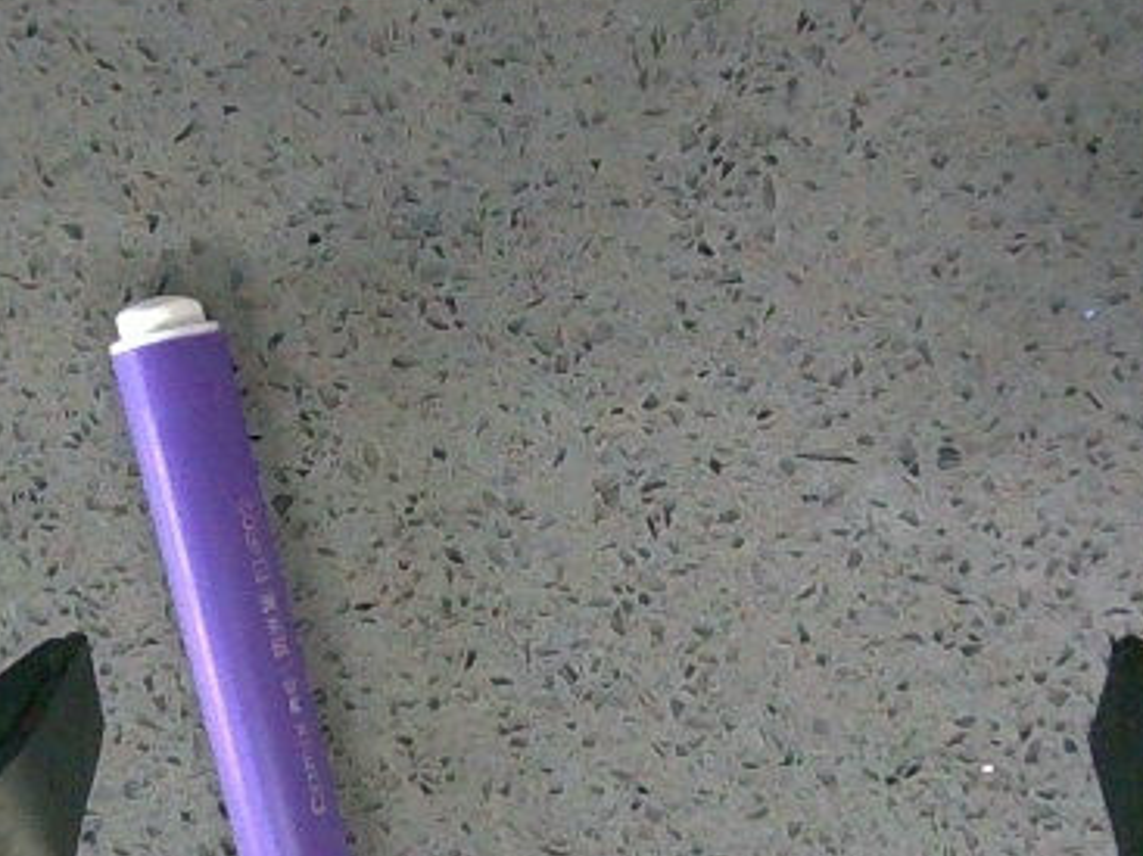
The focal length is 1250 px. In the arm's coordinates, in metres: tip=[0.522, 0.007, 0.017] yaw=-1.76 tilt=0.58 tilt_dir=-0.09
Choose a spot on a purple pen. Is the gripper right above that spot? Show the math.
Purple pen: pixel (172, 362)
Spot straight below the gripper: (554, 605)
Error right in the picture ≈ -0.052 m
Error up in the picture ≈ 0.032 m
Picture right, in the arm's axes = (cos(yaw), sin(yaw)) = (cos(-1.76), sin(-1.76)) = (-0.188, -0.982)
Picture up, in the arm's axes = (-sin(yaw), cos(yaw)) = (0.982, -0.188)
Move = error right × picture right + error up × picture up = -0.052 × (-0.188, -0.982) + 0.032 × (0.982, -0.188) = (0.041, 0.045) m
Goal = tip + move = (0.522, 0.007) + (0.041, 0.045) = (0.563, 0.052) m
Length of the move = √(0.041² + 0.045²) = 0.061 m
Lined up (within 0.02 m)? 0.061 ≥ 0.02, so no
